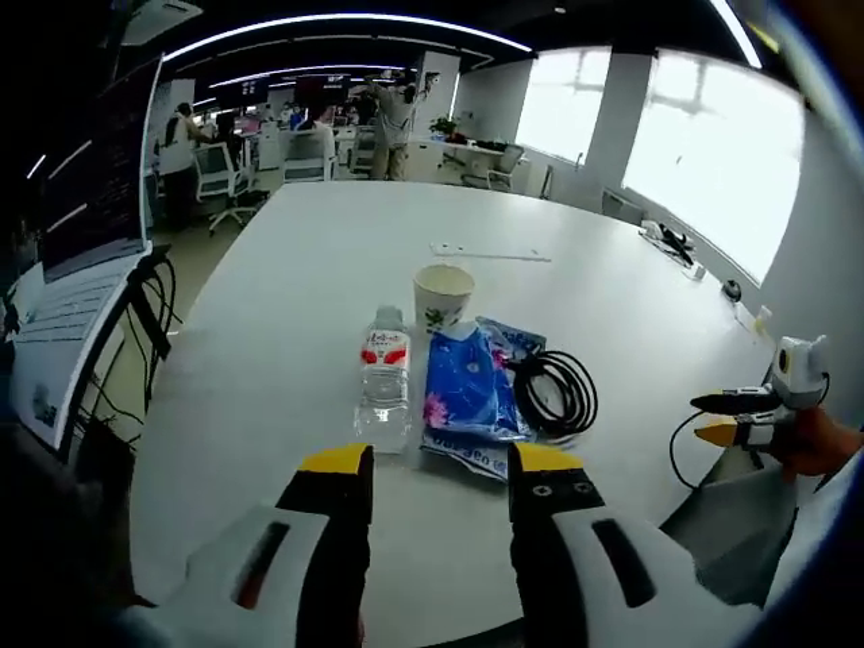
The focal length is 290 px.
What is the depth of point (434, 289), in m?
0.345
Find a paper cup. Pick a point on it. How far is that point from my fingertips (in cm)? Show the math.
Where the fingertips would meet: pixel (435, 431), depth ≈ 12.4 cm
Paper cup: pixel (442, 286), depth ≈ 34.6 cm
Ahead = object depth − fingertip depth = 34.6 − 12.4 = 22.2 cm
Right of the fingertips ≈ 0.4 cm
Down from the fingertips ≈ -9.2 cm
Distance = √(ahead² + right² + down²) = √(22.2² + 0.4² + (-9.2)²) = 24.0 cm
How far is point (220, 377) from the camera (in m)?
0.263
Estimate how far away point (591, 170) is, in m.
2.653
